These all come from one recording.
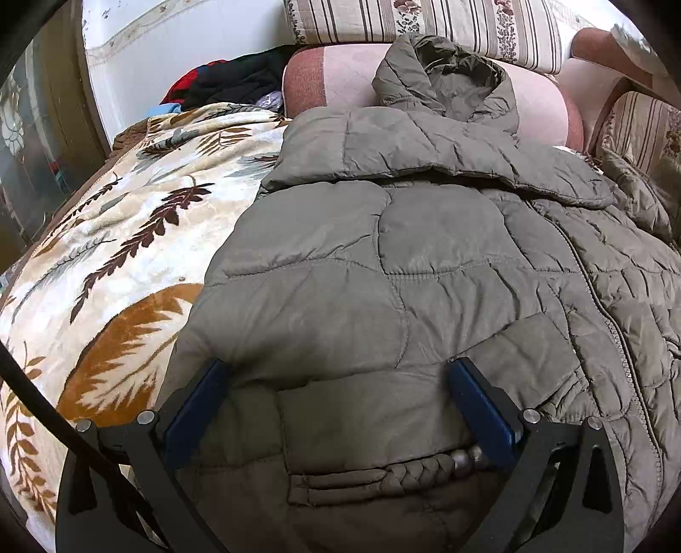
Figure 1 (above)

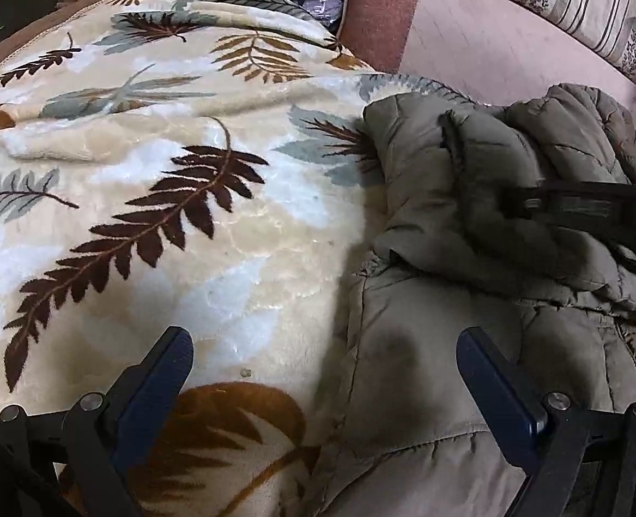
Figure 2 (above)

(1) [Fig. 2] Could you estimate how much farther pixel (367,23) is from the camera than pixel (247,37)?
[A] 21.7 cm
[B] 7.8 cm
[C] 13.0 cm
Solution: B
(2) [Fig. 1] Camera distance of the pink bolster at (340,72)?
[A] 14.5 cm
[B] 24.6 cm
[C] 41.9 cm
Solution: C
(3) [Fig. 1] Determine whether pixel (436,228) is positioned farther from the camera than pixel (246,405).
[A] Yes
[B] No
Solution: A
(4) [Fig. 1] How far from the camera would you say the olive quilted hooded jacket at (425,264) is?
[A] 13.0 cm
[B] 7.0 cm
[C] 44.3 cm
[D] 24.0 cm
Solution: A
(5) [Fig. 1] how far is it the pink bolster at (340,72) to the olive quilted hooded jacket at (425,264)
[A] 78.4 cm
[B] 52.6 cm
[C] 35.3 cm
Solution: B
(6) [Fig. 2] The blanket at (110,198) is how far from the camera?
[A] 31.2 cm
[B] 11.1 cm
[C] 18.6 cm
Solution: C
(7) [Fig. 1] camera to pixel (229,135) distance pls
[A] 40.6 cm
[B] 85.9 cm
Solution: A
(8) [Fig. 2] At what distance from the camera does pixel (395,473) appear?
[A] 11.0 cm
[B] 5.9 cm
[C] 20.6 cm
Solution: A
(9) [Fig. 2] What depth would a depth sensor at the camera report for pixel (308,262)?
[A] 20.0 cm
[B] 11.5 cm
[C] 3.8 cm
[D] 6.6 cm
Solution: A
